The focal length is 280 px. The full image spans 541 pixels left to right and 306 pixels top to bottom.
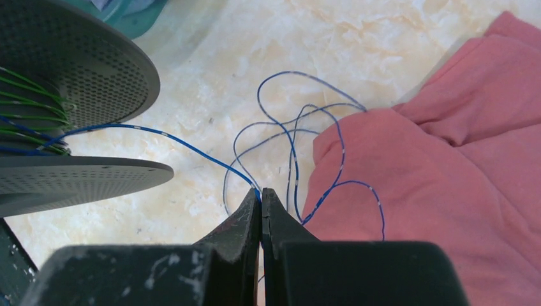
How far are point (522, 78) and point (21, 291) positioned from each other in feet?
2.220

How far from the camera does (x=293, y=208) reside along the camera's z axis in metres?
0.322

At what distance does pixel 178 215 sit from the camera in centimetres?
35.2

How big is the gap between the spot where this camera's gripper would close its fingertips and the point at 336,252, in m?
0.117

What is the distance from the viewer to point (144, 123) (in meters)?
0.364

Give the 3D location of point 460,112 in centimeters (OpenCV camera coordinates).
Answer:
(18.0, -4.0, 25.9)

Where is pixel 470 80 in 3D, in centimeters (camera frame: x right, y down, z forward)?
(19.3, -7.3, 26.4)

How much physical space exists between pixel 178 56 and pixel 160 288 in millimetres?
371

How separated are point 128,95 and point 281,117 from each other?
0.585 ft

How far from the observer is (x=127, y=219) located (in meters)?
0.367

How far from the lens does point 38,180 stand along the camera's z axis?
0.347 ft

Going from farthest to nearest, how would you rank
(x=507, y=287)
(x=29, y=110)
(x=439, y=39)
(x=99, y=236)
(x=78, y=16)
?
(x=99, y=236)
(x=439, y=39)
(x=507, y=287)
(x=29, y=110)
(x=78, y=16)

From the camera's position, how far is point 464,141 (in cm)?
26.2

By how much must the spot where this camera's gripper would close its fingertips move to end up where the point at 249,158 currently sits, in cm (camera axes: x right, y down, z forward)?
(-2.1, -1.6, 18.5)

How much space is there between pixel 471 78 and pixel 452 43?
53 mm

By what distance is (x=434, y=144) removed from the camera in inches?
9.41

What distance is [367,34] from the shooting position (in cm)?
30.9

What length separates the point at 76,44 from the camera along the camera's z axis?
127 mm

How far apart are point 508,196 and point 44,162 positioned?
0.359 m

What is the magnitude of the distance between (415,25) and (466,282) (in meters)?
0.261

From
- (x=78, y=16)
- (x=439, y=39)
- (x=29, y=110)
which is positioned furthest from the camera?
(x=439, y=39)

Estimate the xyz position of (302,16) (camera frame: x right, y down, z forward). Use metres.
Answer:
(0.038, -0.163, 0.324)

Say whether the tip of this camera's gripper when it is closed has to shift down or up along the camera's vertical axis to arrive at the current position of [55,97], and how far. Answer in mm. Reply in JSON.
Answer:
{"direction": "up", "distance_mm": 52}

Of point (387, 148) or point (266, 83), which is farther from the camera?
point (266, 83)

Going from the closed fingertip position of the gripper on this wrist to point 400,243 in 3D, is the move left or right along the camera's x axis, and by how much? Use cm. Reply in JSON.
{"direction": "right", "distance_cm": 2.0}

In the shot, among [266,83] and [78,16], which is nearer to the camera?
[78,16]
